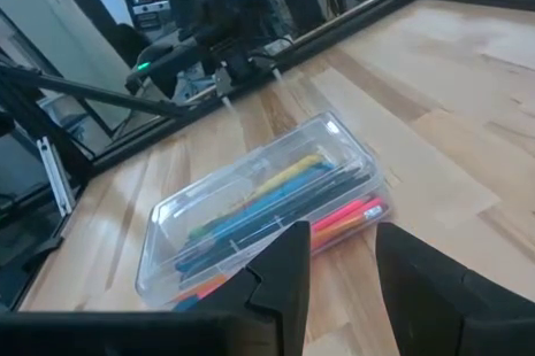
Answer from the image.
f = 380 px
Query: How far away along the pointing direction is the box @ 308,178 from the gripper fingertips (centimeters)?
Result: 21.4
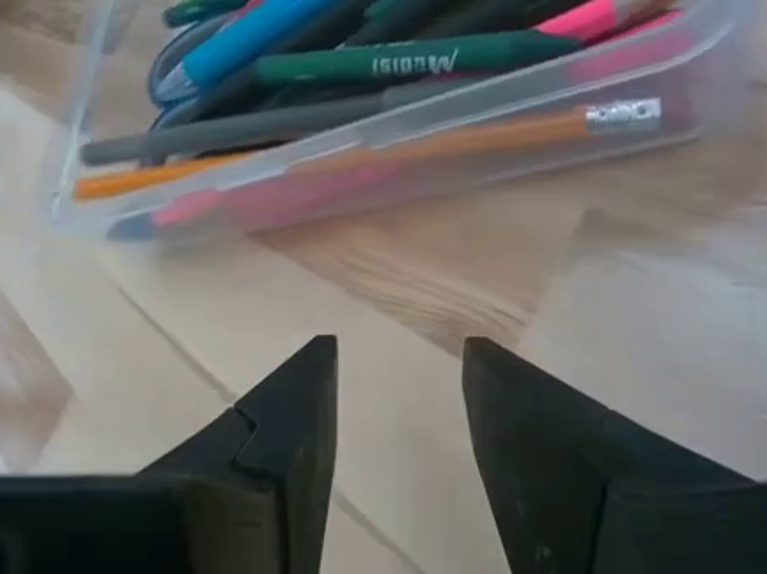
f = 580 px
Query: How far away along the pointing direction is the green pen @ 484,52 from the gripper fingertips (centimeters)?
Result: 4.9
